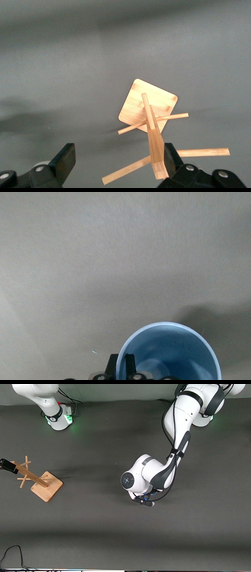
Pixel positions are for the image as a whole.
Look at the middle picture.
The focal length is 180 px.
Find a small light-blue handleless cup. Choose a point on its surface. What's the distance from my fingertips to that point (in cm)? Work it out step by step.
Where the fingertips would meet: pixel (123, 372), depth ≈ 16.4 cm
Small light-blue handleless cup: pixel (170, 363), depth ≈ 20.0 cm
Ahead = object depth - fingertip depth = 20.0 - 16.4 = 3.6 cm
Right of the fingertips ≈ 5.0 cm
Down from the fingertips ≈ 0.3 cm
Straight-line distance = sqrt(ahead^2 + right^2 + down^2) = sqrt(3.6^2 + 5.0^2 + 0.3^2) = 6.2 cm
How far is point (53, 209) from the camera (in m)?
0.210
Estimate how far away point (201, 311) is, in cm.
18.9
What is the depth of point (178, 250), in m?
0.173
